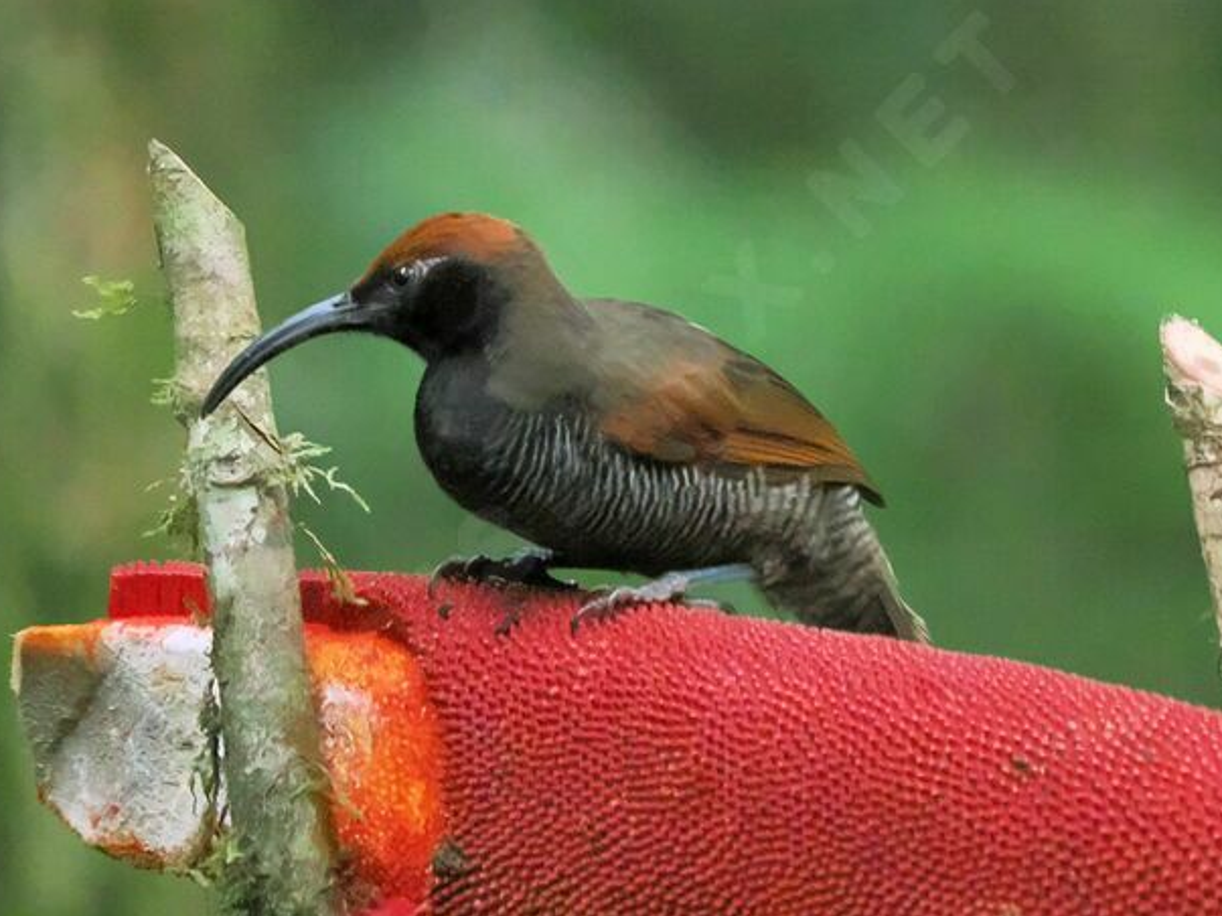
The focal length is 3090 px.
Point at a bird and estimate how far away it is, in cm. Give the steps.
Location: (608, 432)
Opposite edges: (347, 292), (925, 627)
Apparent size = sqrt((925 - 347)^2 + (627 - 292)^2) = 668 px
True size: about 26.9 cm
Distance from the camera = focal length * true size / apparent size = 3090 * 26.9 / 668 = 124.4 cm
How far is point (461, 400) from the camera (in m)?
1.198
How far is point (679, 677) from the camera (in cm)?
104.4
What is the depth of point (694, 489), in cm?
127.9
